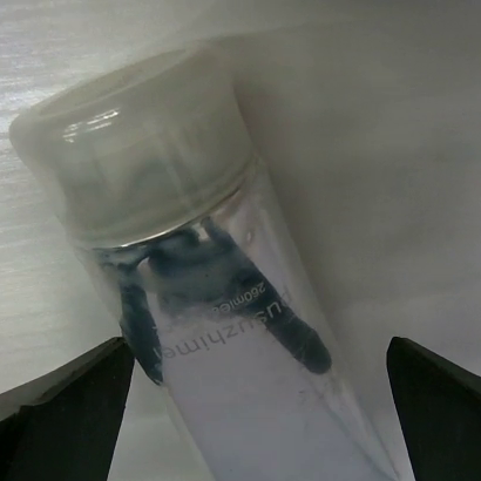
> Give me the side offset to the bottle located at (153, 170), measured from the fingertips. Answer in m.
left 0.019
